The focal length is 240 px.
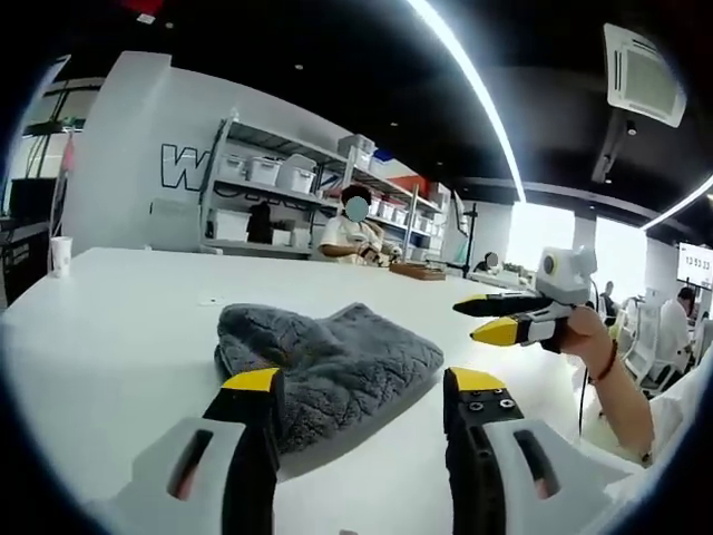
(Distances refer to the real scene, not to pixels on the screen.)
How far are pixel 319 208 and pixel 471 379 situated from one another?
3.200 meters

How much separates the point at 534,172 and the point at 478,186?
1.657m

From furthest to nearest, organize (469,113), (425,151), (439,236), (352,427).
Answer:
(439,236), (425,151), (469,113), (352,427)

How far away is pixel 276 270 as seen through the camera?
846mm

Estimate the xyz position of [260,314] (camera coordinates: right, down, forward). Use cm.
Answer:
(-10.2, 4.9, 22.3)

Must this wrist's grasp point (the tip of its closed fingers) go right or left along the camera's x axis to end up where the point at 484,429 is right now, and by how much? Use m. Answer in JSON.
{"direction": "right", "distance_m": 0.041}

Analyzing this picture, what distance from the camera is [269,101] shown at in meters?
2.251

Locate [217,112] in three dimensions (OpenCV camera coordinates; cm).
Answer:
(-159.7, -173.6, 185.0)

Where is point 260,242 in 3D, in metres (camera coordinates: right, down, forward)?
(-1.067, -0.262, 2.347)

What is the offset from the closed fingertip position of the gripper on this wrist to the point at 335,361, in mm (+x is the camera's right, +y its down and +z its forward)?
(-19, 34, 75)

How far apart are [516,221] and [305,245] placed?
4.834m

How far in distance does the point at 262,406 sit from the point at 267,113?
3.148 metres

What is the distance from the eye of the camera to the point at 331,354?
211 millimetres

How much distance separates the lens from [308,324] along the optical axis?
259mm

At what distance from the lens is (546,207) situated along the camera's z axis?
13.885 feet

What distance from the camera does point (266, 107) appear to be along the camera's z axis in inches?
88.61

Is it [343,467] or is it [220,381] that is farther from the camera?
[220,381]

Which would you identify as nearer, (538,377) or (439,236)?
(538,377)

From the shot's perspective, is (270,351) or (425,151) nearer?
(270,351)

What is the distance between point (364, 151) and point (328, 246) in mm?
1761

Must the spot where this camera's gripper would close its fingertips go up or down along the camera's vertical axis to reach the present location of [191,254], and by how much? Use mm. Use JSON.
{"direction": "up", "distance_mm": 102}

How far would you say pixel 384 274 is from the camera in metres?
1.271

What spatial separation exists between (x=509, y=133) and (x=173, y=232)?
4.233 meters

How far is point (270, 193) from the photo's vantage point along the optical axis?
2212mm

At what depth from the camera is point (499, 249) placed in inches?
190.64

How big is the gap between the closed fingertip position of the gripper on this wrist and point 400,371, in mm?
111

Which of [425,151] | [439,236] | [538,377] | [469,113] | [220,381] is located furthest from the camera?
[439,236]
